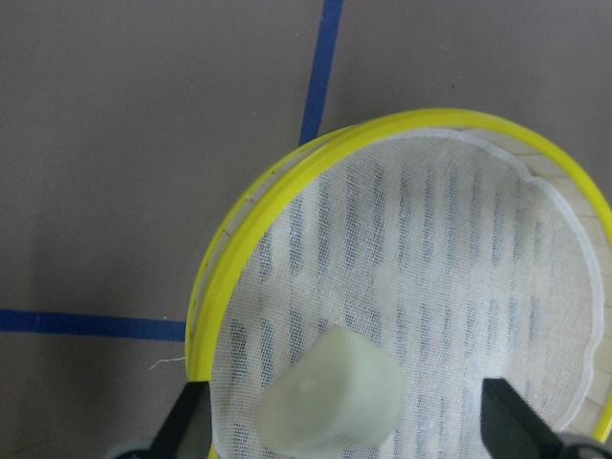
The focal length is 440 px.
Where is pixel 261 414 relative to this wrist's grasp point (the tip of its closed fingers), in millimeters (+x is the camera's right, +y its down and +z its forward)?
(-34, 28, 45)

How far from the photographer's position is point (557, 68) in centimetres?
26.7

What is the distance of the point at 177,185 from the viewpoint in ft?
0.697

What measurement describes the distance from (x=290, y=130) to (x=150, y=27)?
0.259 ft

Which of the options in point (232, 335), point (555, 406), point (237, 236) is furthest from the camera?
point (555, 406)

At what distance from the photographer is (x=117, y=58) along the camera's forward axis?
19.8 centimetres

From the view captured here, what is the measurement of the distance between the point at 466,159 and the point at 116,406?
21.0 centimetres

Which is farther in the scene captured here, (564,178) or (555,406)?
(555,406)

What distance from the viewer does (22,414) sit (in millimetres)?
205

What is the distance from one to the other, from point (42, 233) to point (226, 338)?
9.5cm

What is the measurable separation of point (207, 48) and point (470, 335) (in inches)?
7.86

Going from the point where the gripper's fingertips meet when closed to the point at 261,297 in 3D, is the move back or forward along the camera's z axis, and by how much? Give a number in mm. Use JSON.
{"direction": "forward", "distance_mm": 39}

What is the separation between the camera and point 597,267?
0.230m

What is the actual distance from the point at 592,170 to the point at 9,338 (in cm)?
34.1

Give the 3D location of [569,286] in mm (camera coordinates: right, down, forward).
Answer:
(140, 31, 239)

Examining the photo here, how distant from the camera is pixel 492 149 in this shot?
0.214m

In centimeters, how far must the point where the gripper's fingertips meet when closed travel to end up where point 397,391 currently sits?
7.9

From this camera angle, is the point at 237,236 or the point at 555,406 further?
the point at 555,406

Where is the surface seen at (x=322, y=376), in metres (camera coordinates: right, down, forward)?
(0.006, 0.071, 0.212)

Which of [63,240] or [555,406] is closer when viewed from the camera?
[63,240]

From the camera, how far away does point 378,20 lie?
0.759 ft

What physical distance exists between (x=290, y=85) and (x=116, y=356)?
15.8cm

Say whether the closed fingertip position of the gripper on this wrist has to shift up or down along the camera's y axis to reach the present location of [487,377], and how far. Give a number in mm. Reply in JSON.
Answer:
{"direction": "down", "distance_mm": 24}

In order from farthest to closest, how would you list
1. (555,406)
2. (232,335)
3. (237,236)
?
1. (555,406)
2. (232,335)
3. (237,236)

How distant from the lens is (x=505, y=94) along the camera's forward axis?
25.9cm

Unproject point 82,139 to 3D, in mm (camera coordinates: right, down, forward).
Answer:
(-102, -40, 198)

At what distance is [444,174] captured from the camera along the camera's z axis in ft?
0.715
